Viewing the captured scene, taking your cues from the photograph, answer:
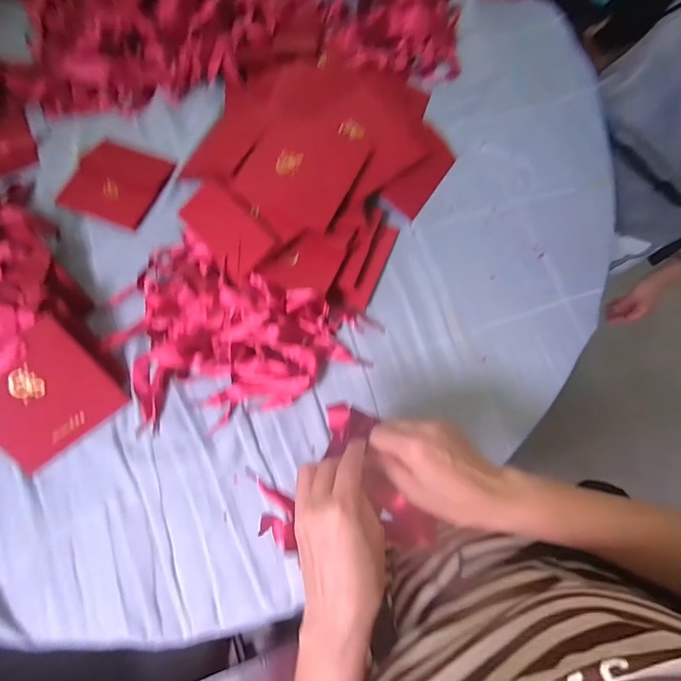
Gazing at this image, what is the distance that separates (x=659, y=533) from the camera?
26.8cm

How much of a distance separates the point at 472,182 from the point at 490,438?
37.3 cm

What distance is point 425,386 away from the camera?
1.547 feet

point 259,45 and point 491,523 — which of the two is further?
point 259,45

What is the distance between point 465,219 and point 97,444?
0.57 meters

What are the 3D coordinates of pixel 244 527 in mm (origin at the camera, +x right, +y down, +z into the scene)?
(-110, 216, 431)

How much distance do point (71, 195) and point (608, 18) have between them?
1597 mm

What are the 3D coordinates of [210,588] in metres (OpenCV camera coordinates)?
(-0.142, 0.271, 0.409)

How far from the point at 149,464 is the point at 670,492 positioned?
5.154ft

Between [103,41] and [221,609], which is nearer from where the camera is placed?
[221,609]

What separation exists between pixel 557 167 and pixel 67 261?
0.73m

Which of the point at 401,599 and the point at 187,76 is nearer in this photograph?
the point at 401,599

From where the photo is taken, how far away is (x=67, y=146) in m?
0.59

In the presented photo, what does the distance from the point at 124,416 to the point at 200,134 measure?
446 mm

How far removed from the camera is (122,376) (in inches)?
18.82

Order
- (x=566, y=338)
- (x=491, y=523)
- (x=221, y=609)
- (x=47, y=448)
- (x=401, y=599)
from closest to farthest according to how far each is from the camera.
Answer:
(x=491, y=523) → (x=401, y=599) → (x=221, y=609) → (x=47, y=448) → (x=566, y=338)

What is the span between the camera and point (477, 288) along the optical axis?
51.9cm

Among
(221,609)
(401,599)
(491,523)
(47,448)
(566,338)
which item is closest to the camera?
(491,523)

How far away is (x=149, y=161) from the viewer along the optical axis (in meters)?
0.58

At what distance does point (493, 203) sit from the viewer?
21.74 inches

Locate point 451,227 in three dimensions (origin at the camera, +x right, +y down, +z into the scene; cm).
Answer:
(16.1, -16.5, 54.4)

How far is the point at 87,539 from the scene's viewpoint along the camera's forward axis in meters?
0.42

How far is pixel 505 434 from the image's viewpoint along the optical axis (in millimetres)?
450
